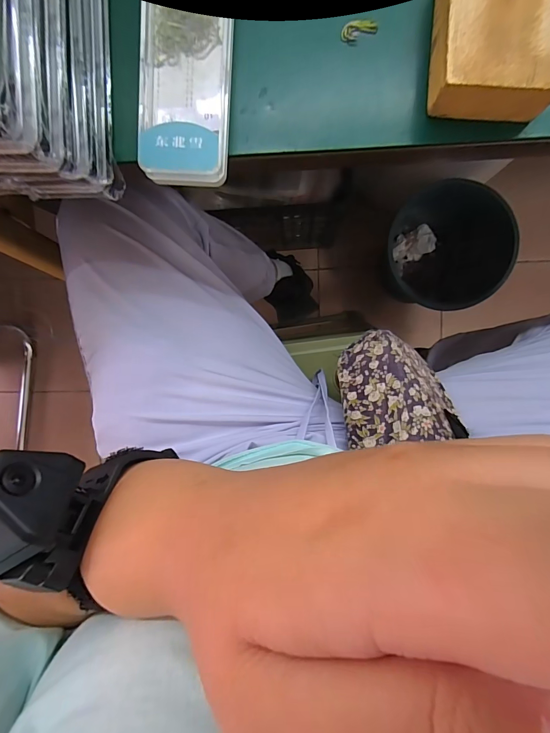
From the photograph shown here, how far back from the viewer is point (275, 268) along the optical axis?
2.266ft

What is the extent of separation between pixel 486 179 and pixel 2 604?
0.956m

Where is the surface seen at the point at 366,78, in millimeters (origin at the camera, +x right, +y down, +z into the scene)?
(62, -193, 240)

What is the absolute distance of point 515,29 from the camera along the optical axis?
200mm

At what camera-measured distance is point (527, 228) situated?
844 mm

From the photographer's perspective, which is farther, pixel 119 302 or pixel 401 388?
pixel 119 302

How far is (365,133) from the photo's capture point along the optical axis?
24.3 centimetres

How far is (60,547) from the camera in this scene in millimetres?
133

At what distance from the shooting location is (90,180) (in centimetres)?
23.3

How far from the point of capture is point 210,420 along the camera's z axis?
1.050 ft

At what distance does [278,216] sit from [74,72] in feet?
1.680

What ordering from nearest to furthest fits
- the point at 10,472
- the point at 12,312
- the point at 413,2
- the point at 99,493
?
the point at 10,472 < the point at 99,493 < the point at 413,2 < the point at 12,312

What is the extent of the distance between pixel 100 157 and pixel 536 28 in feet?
0.889

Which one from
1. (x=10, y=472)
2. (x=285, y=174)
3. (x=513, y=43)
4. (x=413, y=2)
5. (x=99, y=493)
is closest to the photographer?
(x=10, y=472)

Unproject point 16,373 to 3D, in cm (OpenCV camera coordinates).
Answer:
(-79.0, 2.1, 109.3)

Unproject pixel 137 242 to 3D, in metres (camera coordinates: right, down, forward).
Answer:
(-0.144, -0.129, 0.373)

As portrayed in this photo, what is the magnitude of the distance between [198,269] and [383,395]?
236 mm

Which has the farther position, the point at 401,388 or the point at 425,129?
the point at 401,388

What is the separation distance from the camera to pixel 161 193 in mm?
434

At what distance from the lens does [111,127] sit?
9.81 inches

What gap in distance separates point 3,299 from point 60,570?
128.9 cm

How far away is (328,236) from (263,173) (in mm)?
218
